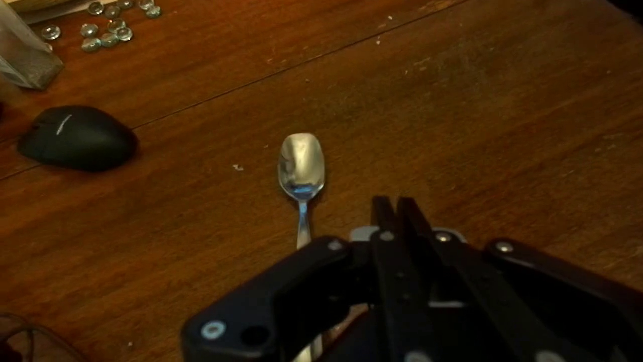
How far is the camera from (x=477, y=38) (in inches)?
14.63

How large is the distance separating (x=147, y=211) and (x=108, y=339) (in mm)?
101

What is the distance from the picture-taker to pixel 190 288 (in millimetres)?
277

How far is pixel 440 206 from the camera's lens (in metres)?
0.290

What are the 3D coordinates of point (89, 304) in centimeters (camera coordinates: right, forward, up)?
(-17.7, 27.8, -9.2)

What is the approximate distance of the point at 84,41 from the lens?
16.51 inches

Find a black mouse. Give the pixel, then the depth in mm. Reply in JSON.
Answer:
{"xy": [78, 138], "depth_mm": 321}

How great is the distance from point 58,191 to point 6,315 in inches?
4.20

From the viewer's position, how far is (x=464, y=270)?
0.100 meters

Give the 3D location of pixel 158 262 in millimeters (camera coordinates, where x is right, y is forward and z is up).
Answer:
(-130, 289, -62)

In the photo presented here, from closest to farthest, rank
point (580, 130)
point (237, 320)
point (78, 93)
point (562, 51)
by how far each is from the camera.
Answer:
point (237, 320)
point (580, 130)
point (562, 51)
point (78, 93)

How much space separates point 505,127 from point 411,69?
0.344 ft

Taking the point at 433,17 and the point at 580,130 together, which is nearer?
the point at 580,130

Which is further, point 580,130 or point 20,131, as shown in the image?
point 20,131

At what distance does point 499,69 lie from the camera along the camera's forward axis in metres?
0.350

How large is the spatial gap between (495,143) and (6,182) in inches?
17.37

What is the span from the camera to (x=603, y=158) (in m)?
0.297

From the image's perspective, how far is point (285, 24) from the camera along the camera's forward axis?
1.345ft
